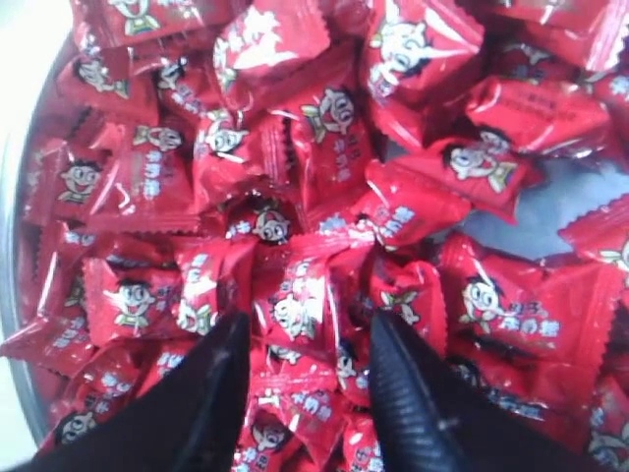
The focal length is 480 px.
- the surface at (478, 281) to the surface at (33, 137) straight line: 5.7 in
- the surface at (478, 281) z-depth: 5.1 in
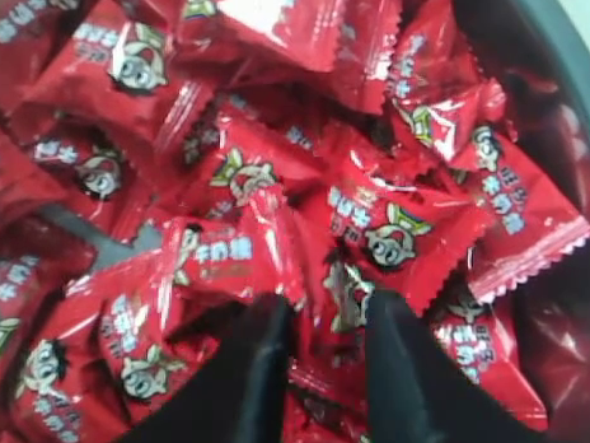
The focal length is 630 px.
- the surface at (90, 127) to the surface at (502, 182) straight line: 3.9 in
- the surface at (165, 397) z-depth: 6.0 in
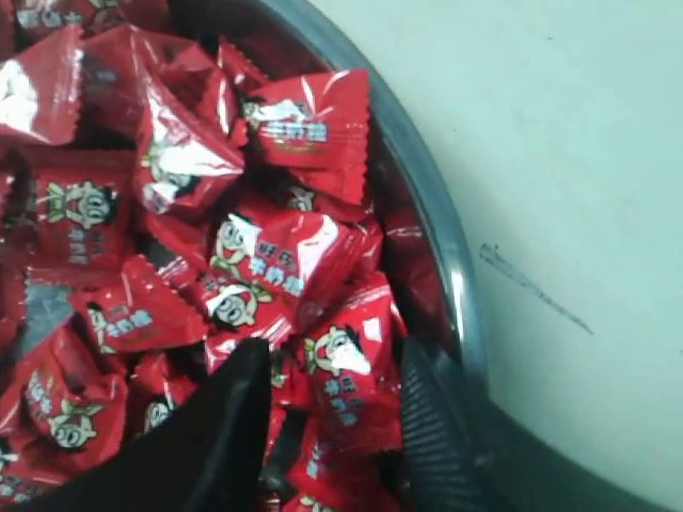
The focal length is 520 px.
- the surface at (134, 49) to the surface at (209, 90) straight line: 1.1 in
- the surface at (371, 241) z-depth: 5.3 in
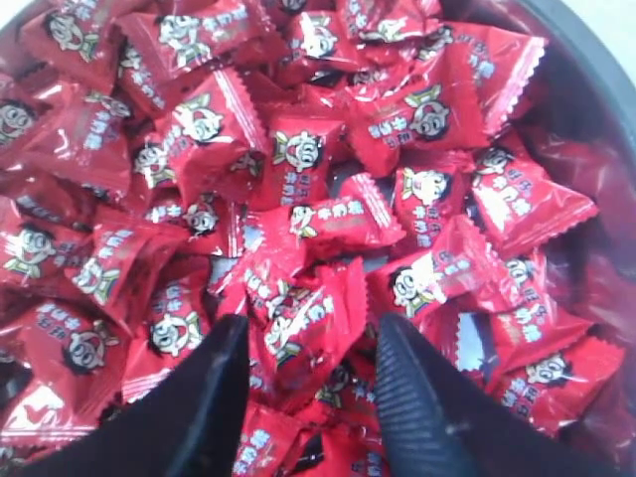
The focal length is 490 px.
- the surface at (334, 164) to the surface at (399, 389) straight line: 3.5 in
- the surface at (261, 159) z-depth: 6.3 in
